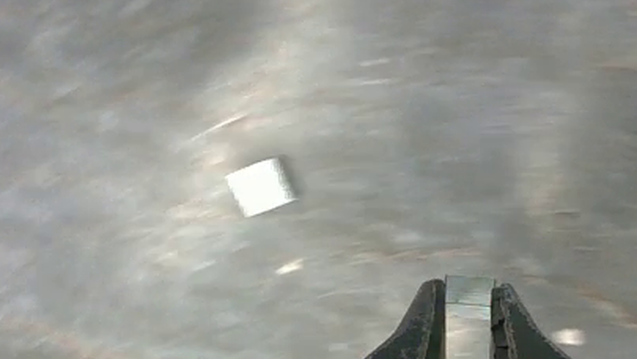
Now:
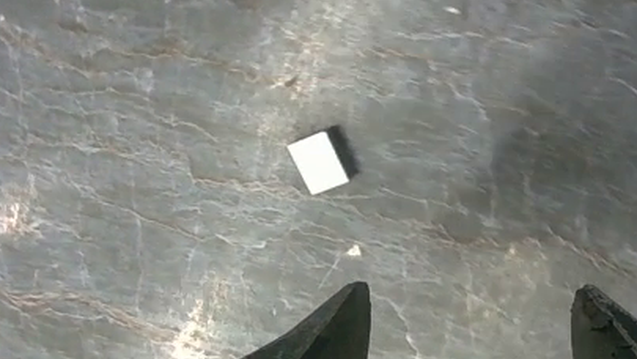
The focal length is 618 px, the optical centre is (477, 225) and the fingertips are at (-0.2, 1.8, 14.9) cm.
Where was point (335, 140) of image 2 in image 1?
[277, 168]
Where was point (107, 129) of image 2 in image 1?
[64, 165]
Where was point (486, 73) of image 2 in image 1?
[406, 111]
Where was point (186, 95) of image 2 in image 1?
[143, 132]
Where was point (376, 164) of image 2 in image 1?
[314, 188]
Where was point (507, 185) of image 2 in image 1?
[423, 204]
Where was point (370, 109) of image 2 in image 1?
[309, 141]
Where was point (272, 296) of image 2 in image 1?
[213, 314]
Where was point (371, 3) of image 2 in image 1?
[307, 57]
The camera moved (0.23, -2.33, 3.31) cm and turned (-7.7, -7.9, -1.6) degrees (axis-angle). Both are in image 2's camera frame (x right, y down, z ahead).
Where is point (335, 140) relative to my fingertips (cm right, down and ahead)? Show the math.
In image 1: (277, 168)
Lens distortion: small
Corrected for the turn = (277, 168) rotated by (7.7, 7.9, 1.6) degrees = (367, 82)
Parallax in y = 82 - 140 = -58 px
Pixels from centre = 82 - 225 = -143 px
Depth = (focal length * move down - pixels from centre * move ahead) / parallax = (618 * (-2.33) - (-143) * 3.31) / (-58) = (-1439.94 - (-473.33)) / (-58) = -966.61 / (-58) = 16.7 cm
Right of the camera = (x - centre x) * depth / focal length = (335 - 477) * 16.7 / 618 = -3.8 cm
Down from the camera = (y - centre y) * depth / focal length = (140 - 225) * 16.7 / 618 = -2.3 cm
Offset = (right, down, depth) - fingertips = (-3.8, -2.3, 16.7) - (-0.2, 1.8, 14.9) = (-3.6, -4.1, 1.8) cm
If I closed now, would that point be between the fingertips? no
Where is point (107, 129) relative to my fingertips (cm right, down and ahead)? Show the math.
In image 1: (64, 165)
Lens distortion: small
Corrected for the turn = (64, 165) rotated by (7.7, 7.9, 1.6) degrees = (173, 78)
Parallax in x = 173 - 107 = 66 px
Pixels from centre = 173 - 477 = -304 px
Depth = (focal length * move right - pixels from centre * move ahead) / parallax = (618 * 0.23 - (-304) * 3.31) / 66 = (142.14 - (-1006.24)) / 66 = 1148.38 / 66 = 17.4 cm
Right of the camera = (x - centre x) * depth / focal length = (107 - 477) * 17.4 / 618 = -10.4 cm
Down from the camera = (y - centre y) * depth / focal length = (129 - 225) * 17.4 / 618 = -2.7 cm
Offset = (right, down, depth) - fingertips = (-10.4, -2.7, 17.4) - (-0.2, 1.8, 14.9) = (-10.2, -4.5, 2.5) cm
If I closed now, would that point be between the fingertips? no
